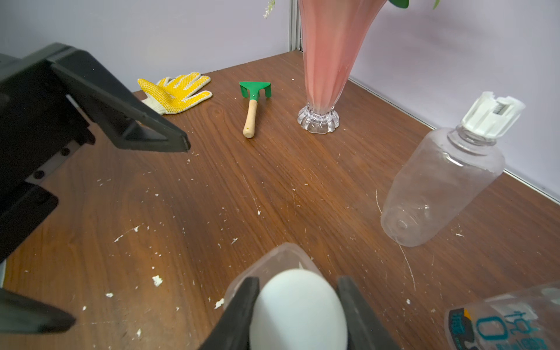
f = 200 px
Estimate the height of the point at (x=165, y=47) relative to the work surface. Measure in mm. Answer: 68 millimeters
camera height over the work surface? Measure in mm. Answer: 266 millimeters
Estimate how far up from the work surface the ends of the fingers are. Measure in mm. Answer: 161 millimeters
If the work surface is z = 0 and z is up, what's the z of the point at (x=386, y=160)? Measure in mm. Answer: 0 millimeters
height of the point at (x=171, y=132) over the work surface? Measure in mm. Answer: 181 millimeters
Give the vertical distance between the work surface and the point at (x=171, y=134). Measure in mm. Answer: 180 millimeters
